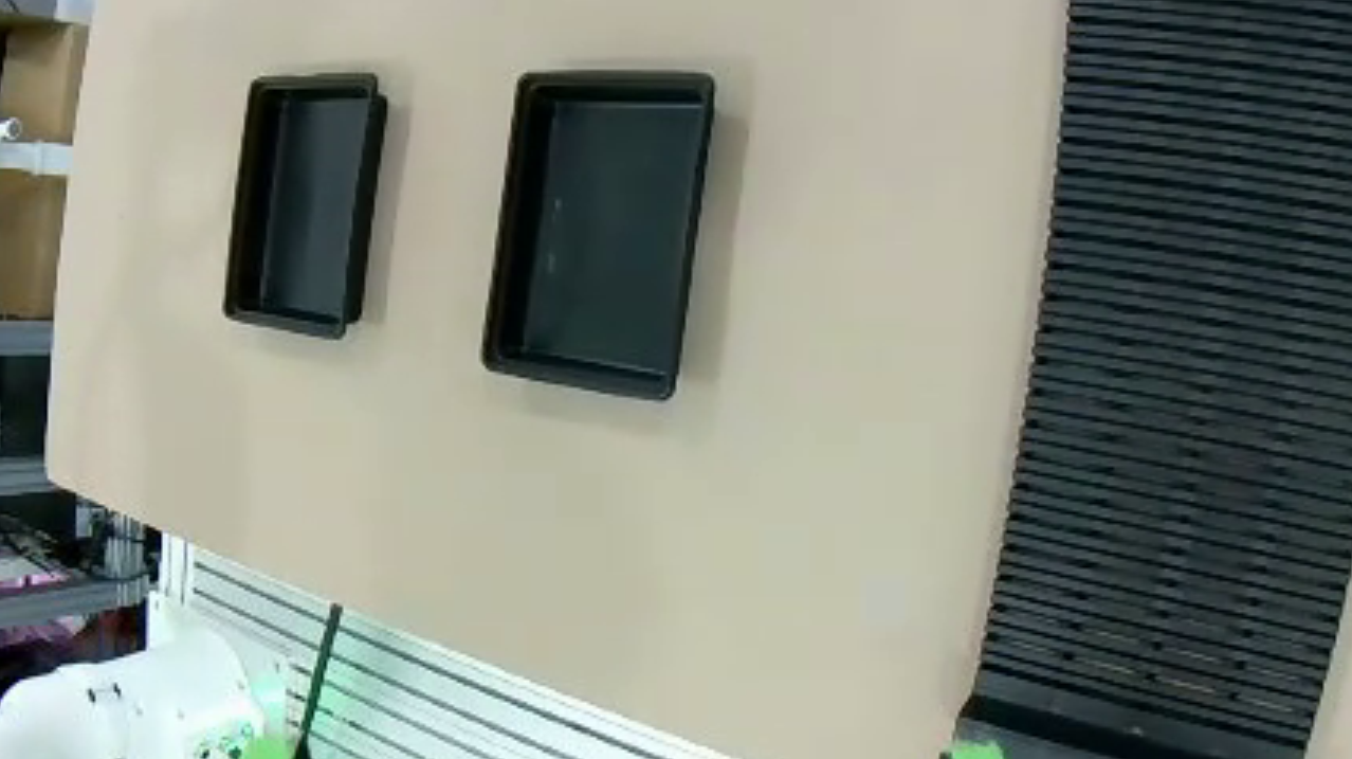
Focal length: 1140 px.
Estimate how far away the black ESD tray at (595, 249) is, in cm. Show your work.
Real size ≈ 19.1 cm
Edges: (577, 386), (619, 75)
Size in pixels = sqrt((619 - 577)^2 + (386 - 75)^2) = 314 px
Depth = focal length * real size / size in pixels = 1140 * 19.1 / 314 = 69.3 cm
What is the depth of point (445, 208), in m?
0.76
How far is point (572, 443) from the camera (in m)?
0.72
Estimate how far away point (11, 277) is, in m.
2.09
